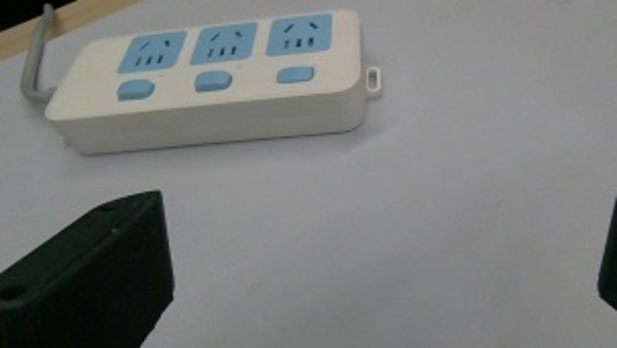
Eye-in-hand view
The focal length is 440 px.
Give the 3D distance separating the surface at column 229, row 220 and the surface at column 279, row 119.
~2.2 inches
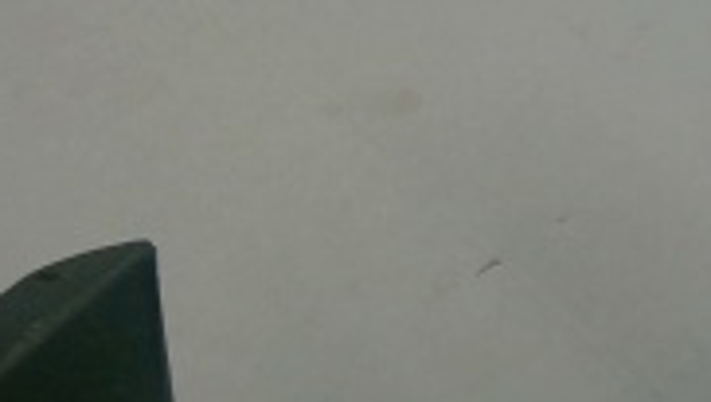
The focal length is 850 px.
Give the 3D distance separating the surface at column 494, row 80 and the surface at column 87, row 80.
~3.8 inches
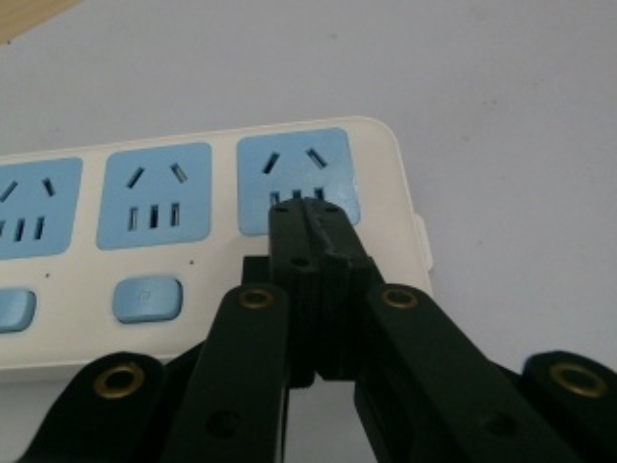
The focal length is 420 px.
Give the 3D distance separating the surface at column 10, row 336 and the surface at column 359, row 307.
~3.7 inches
